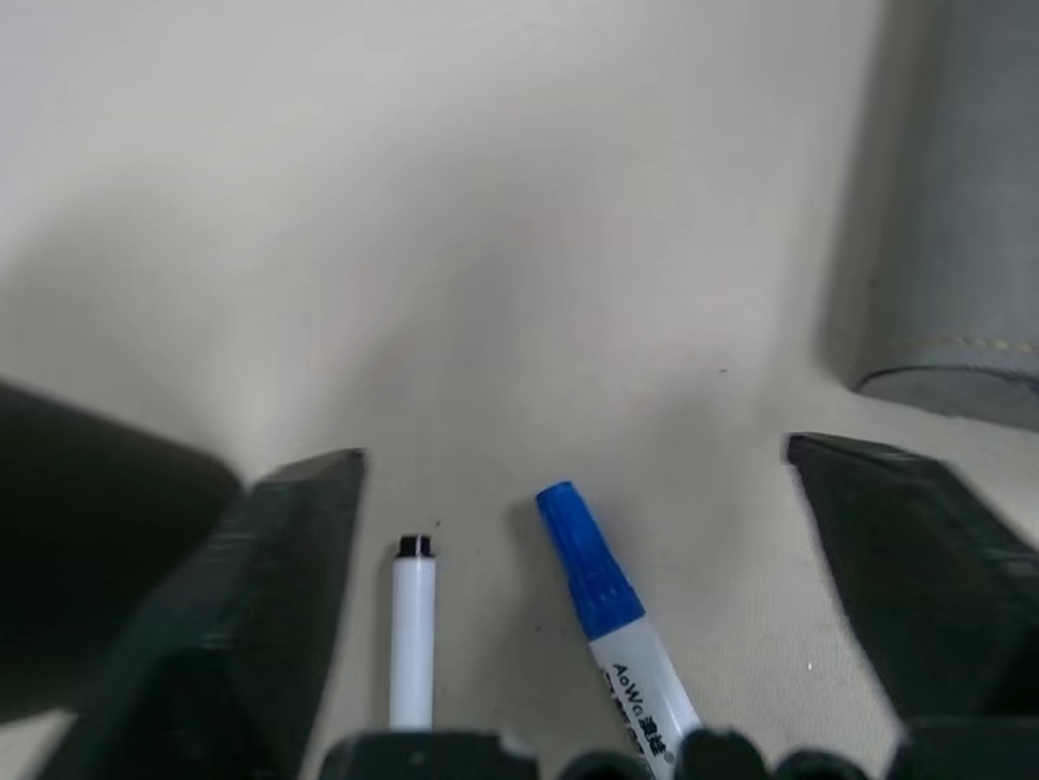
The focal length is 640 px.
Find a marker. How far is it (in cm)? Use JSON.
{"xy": [646, 691], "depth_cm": 12.1}
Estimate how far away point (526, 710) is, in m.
0.134
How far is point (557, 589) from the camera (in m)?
0.140
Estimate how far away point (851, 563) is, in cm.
8.6
